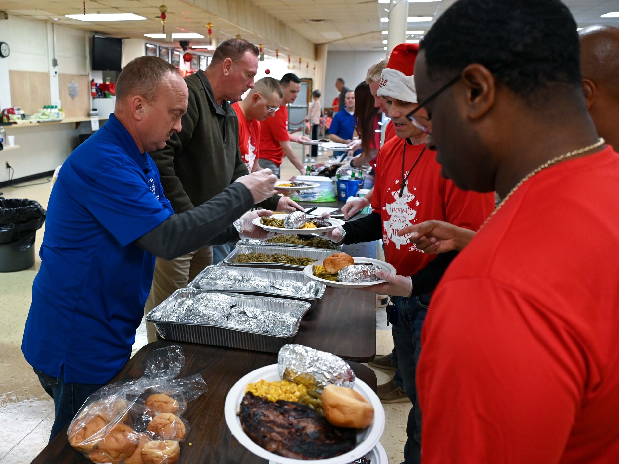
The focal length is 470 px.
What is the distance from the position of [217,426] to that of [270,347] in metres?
0.36

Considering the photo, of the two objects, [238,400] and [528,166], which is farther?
[238,400]

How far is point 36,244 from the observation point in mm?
5384

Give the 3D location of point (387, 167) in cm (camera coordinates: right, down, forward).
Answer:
(32, -27, 193)

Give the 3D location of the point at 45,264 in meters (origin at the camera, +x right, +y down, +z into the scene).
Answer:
(-0.83, 0.10, 1.47)

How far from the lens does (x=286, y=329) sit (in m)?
1.54

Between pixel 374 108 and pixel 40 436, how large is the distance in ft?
12.7

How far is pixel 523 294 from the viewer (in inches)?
20.7

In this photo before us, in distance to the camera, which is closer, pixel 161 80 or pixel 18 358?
pixel 161 80

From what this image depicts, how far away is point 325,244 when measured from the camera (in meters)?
2.57

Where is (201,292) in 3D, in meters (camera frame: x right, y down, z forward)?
(-0.42, 0.23, 1.83)

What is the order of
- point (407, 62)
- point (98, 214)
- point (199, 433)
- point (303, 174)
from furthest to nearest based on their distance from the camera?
point (303, 174) > point (407, 62) > point (98, 214) > point (199, 433)

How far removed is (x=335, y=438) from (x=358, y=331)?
749mm

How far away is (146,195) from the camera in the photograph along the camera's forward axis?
1.43 meters

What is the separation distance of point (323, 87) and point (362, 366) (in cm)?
1806

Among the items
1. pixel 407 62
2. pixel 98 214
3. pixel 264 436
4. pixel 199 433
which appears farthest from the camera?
pixel 407 62

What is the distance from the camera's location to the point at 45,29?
31.5 ft

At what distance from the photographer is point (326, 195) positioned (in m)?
3.89

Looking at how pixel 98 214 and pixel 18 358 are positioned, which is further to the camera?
pixel 18 358

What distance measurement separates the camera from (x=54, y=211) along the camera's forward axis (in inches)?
57.7

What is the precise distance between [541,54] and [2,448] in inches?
110

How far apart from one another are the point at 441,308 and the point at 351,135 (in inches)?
281

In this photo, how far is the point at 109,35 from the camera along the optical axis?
1170cm
